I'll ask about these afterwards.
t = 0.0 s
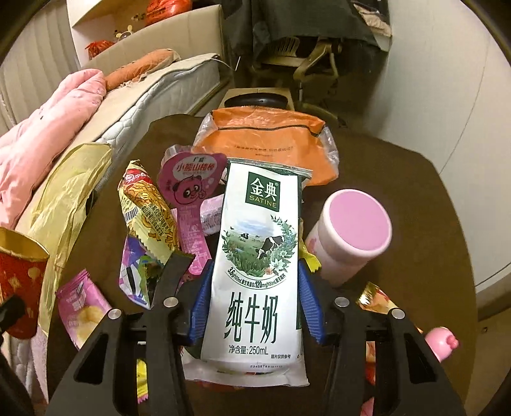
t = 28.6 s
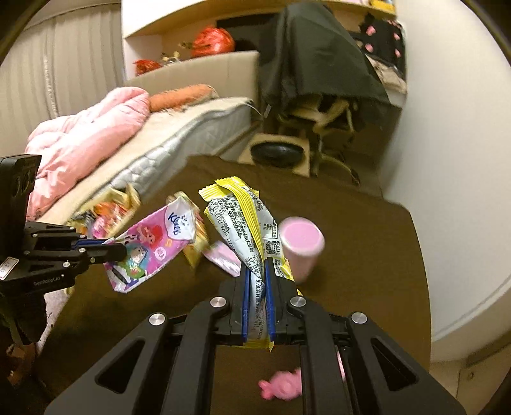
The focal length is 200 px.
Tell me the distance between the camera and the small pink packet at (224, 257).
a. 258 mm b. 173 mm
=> a. 258 mm
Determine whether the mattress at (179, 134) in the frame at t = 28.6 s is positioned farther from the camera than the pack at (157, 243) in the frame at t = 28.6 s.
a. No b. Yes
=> b. Yes
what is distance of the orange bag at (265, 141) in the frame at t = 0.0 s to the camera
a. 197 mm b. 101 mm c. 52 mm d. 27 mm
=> a. 197 mm
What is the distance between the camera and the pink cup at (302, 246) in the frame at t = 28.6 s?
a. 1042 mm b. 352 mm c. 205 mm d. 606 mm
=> c. 205 mm
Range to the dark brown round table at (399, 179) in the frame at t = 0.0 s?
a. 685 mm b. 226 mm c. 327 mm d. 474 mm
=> b. 226 mm
